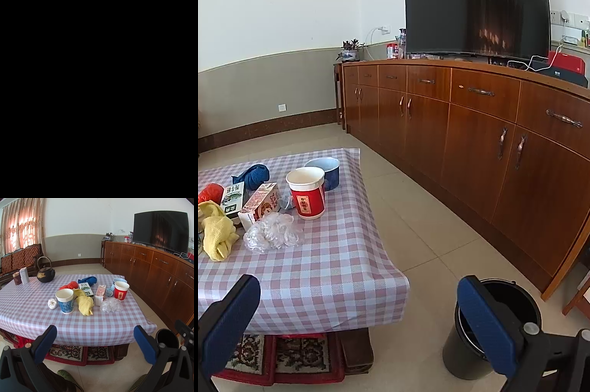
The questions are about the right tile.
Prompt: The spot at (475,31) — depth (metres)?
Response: Depth: 1.040 metres.

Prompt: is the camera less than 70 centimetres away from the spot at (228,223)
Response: yes

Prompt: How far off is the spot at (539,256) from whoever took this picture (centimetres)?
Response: The depth is 78.5 centimetres.

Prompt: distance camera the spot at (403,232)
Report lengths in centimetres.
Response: The spot at (403,232) sits about 110.5 centimetres away.

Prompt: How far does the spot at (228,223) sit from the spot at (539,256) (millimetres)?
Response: Roughly 992 millimetres in a straight line.

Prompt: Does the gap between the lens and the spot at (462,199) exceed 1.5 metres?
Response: no

